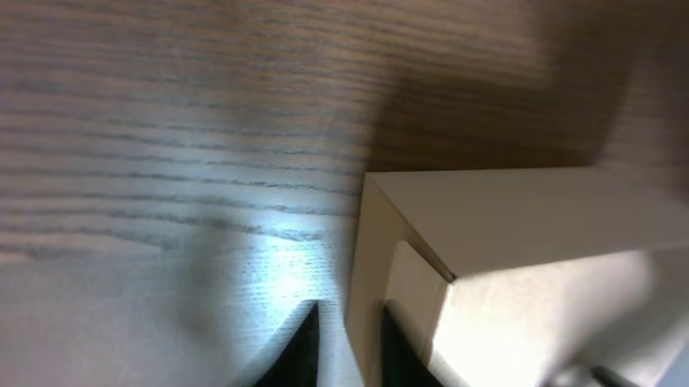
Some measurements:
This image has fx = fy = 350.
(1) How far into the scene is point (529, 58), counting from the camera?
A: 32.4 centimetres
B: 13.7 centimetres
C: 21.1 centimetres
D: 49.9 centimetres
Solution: C
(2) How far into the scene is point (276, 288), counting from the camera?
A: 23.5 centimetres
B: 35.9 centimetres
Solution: A
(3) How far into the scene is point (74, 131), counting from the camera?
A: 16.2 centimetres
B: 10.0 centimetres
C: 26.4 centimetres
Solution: A
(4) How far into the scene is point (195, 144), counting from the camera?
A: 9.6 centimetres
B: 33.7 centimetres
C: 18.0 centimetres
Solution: C
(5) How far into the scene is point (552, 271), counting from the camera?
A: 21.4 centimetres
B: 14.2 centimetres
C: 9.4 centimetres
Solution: B
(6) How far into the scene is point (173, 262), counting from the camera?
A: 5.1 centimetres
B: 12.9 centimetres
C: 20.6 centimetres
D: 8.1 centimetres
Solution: C
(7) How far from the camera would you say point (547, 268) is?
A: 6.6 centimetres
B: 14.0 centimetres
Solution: B
